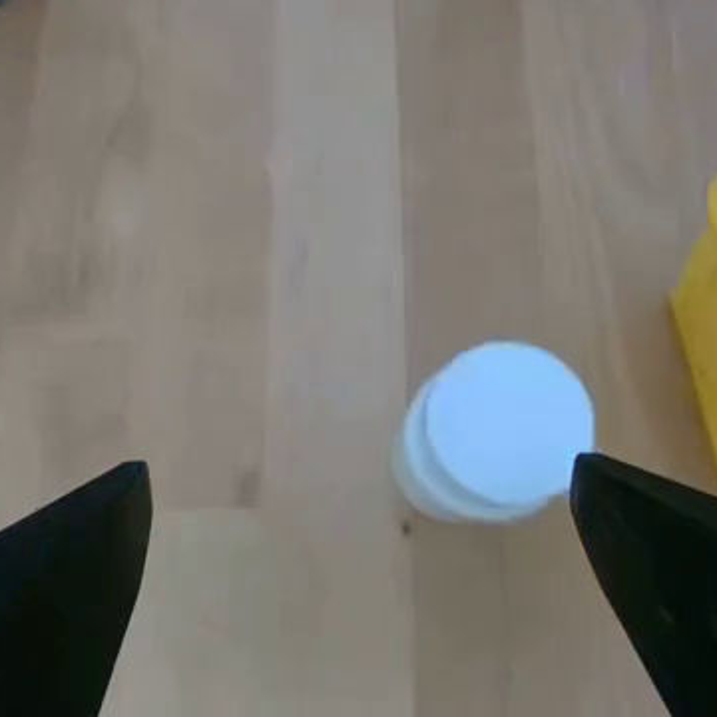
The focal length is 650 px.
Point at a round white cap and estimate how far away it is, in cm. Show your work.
Position in the image: (512, 407)
Edges: (427, 424), (592, 424)
Size in pixels = 592 − 427 = 165 px
Physical size ≈ 3.3 cm
Depth = focal length × physical size ÷ size in pixels = 650 × 3.3 ÷ 165 = 13.0 cm
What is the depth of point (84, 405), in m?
0.209
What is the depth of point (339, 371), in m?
0.206
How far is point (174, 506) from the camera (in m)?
0.199
